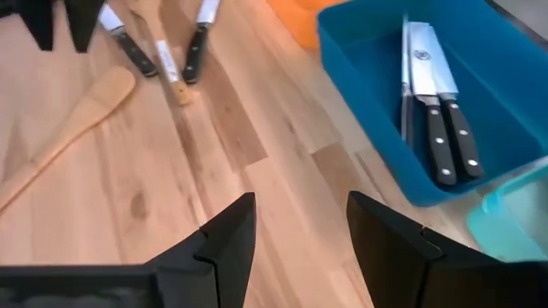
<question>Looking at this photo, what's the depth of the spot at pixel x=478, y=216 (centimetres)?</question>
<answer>25.7 centimetres</answer>
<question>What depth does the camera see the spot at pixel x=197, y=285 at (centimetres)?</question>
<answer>4.8 centimetres</answer>
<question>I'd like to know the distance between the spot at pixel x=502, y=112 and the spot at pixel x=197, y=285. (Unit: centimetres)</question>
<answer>40.7 centimetres</answer>
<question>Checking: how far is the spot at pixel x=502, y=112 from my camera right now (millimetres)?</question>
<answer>327 millimetres</answer>
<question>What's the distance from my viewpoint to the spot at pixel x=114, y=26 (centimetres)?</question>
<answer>44.3 centimetres</answer>
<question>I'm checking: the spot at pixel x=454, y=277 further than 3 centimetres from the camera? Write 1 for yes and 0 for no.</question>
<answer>1</answer>
